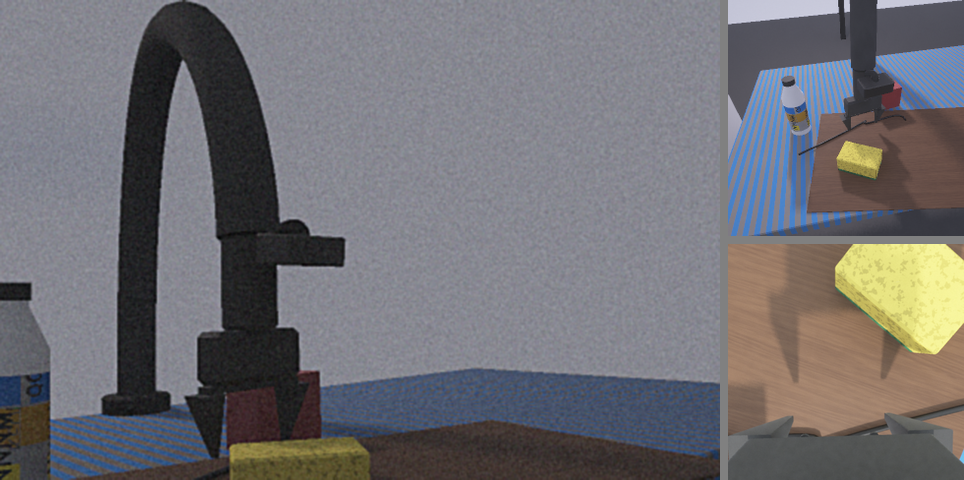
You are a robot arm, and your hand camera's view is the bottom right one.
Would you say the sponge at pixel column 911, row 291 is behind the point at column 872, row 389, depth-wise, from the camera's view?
nope
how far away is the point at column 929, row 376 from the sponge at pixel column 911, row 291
8.2 cm
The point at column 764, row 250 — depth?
14.9 cm
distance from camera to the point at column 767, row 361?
15.8 cm
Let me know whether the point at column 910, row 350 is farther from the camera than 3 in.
yep
